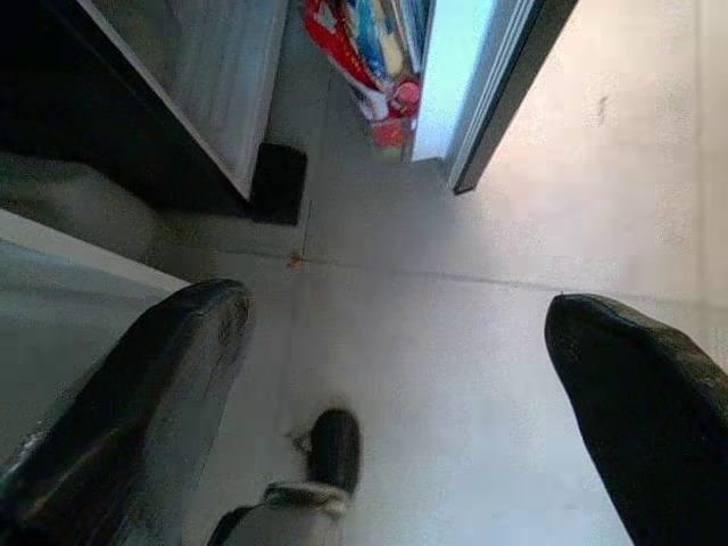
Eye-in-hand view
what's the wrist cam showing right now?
A downward view of a pale tiled floor between two dark gripper fingers, with someone's dark shoe at the bottom and colorful packages near a white panel at the top.

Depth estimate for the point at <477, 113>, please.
About 465 mm

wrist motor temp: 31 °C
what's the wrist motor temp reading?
31 °C

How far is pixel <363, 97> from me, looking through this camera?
About 514 mm

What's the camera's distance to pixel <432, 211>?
About 680 mm

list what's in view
Tiled floor, dark shoe, trouser leg, colorful packages, white panel with dark edge, gripper fingers

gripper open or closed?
Open

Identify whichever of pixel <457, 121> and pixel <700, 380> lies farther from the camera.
Pixel <457, 121>

